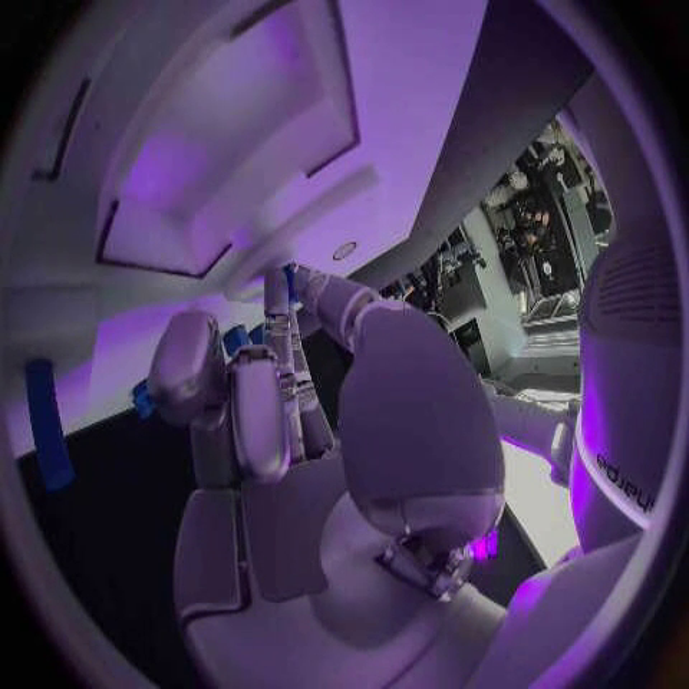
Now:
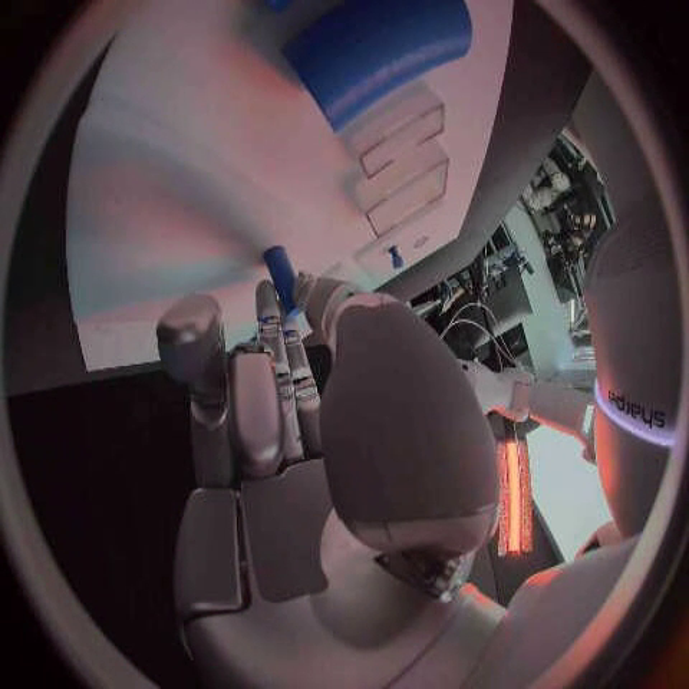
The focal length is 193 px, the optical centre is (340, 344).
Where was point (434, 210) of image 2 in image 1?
[361, 195]
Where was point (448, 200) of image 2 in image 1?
[390, 176]
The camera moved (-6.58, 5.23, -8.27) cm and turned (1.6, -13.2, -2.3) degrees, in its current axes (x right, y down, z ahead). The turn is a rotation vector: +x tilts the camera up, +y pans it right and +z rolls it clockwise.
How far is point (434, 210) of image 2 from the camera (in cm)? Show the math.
In image 1: (361, 195)
Lens distortion: too large to triangulate
Depth by eye ≈ 18.0 cm
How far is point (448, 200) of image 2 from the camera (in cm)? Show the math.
In image 1: (390, 176)
Lens distortion: too large to triangulate
Depth by eye ≈ 17.3 cm
